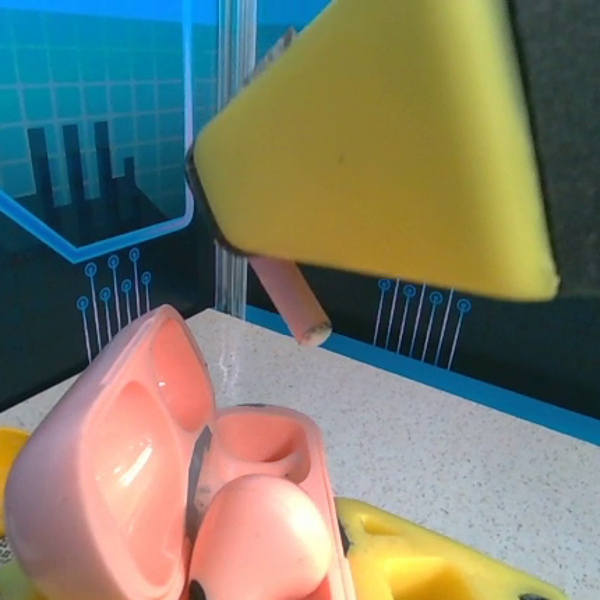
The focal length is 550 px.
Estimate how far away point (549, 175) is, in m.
0.046
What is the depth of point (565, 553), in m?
0.461
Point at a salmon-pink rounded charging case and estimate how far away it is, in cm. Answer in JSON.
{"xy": [95, 498], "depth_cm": 4.6}
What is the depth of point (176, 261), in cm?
79.9
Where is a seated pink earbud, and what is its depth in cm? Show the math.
Pixel: (263, 551)
Endpoints: (195, 547), (321, 583)
Size in the image = sqrt((321 - 195)**2 + (583 - 547)**2) = 131 px
True size ~ 1.3 cm
Depth = focal length * true size / size in the image = 550 * 1.3 / 131 = 5.5 cm
